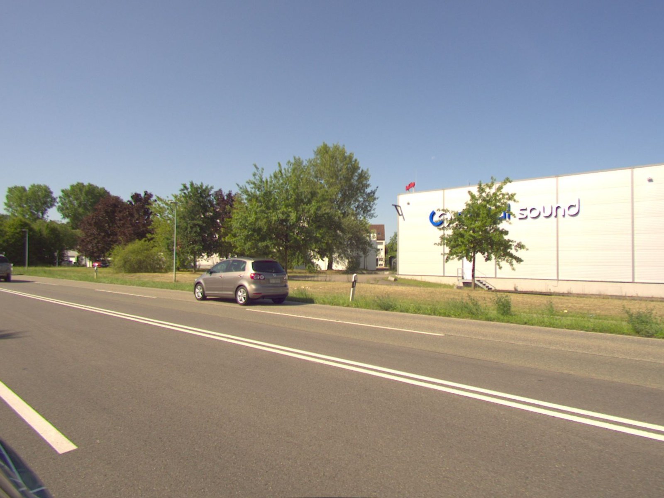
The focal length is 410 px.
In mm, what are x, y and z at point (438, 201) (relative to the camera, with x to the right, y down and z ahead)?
(10451, -4500, 40683)

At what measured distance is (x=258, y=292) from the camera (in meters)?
12.9

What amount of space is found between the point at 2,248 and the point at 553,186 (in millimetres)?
93604

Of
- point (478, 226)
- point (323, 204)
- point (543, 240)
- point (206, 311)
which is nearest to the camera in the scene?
point (206, 311)

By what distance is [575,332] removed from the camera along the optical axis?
8886 millimetres

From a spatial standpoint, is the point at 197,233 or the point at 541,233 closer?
the point at 541,233

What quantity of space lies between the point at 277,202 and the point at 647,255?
26.6 m

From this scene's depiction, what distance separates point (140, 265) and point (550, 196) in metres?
37.1

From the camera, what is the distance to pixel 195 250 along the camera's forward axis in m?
37.0

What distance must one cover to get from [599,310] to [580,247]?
22621 mm

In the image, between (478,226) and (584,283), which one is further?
(584,283)

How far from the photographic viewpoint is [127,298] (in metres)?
16.1

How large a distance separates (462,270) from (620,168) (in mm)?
14524

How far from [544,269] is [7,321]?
35.1 meters

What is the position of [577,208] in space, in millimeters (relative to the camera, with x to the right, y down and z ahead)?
(19335, -3112, 32642)

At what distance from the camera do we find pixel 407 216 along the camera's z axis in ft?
141

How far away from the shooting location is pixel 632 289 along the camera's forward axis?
99.2 ft

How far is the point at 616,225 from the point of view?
102 ft

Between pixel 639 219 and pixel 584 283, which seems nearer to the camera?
pixel 639 219

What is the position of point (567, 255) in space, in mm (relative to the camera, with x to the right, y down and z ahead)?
(18802, 459, 33120)

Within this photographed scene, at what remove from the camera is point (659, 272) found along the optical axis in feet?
96.1

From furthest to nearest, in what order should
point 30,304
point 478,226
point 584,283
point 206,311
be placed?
point 584,283, point 478,226, point 30,304, point 206,311

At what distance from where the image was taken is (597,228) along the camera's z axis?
104 ft
